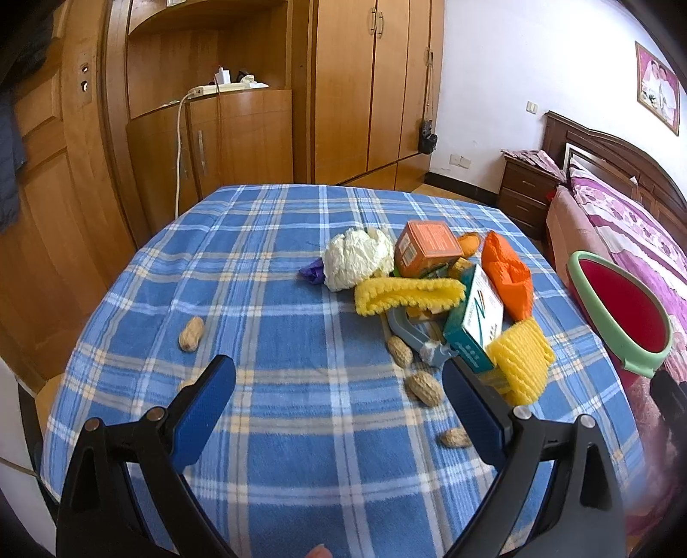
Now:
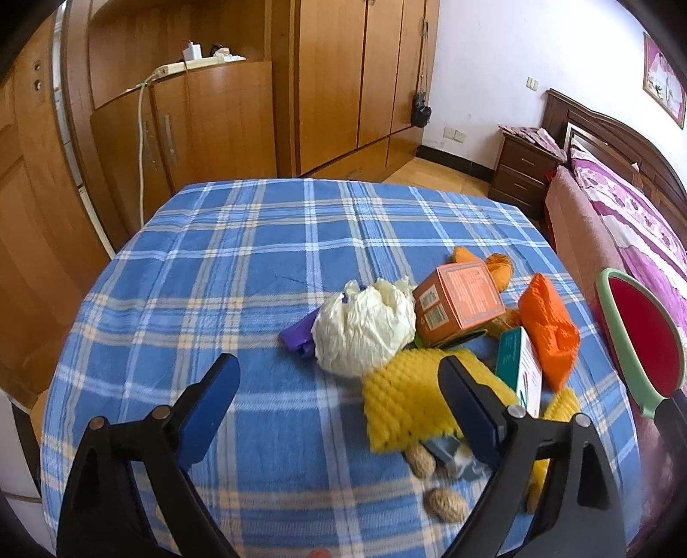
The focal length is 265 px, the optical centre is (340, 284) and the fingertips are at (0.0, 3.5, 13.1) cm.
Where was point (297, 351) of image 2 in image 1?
[310, 276]
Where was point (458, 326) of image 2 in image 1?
[423, 255]
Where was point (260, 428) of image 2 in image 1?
[279, 325]
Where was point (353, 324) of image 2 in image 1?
[349, 246]
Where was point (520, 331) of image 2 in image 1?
[475, 266]
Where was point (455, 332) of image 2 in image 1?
[422, 261]
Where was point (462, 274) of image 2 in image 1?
[427, 226]
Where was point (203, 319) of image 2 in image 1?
[241, 264]
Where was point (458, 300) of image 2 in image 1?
[423, 240]
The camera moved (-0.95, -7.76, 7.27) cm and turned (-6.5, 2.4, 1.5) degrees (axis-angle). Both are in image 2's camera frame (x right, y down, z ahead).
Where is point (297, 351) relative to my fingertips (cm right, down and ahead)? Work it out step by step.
Match in image 1: (310, 276)
Lens distortion: small
With the camera's turn undone = (310, 276) rotated by (6.5, -2.4, -1.5) degrees = (298, 246)
Parallax in y = 246 - 351 = -105 px
Pixels from centre = 246 - 284 = -38 px
Depth = (focal length * move down - pixels from centre * move ahead) / parallax = (265 * (-7.76) - (-38) * 7.27) / (-105) = (-2056.4 - (-276.26)) / (-105) = -1780.14 / (-105) = 17.0 cm
Right of the camera ~ -2.8 cm
Down from the camera ~ 4.5 cm
From the fingertips = (right, down, depth) - fingertips = (-2.8, 4.5, 17.0) - (0.0, 3.5, 13.1) = (-2.8, 1.0, 3.9) cm
Is that point where the fingertips would close? no
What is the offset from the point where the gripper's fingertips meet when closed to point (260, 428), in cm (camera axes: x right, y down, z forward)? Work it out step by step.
Match in image 1: (279, 325)
Lens distortion: too large to triangulate
Depth ~ 14.0 cm
Right of the camera ~ -4.9 cm
Down from the camera ~ 8.9 cm
From the fingertips = (right, down, depth) - fingertips = (-4.9, 8.9, 14.0) - (0.0, 3.5, 13.1) = (-4.9, 5.4, 0.9) cm
Is that point where the fingertips would close? no
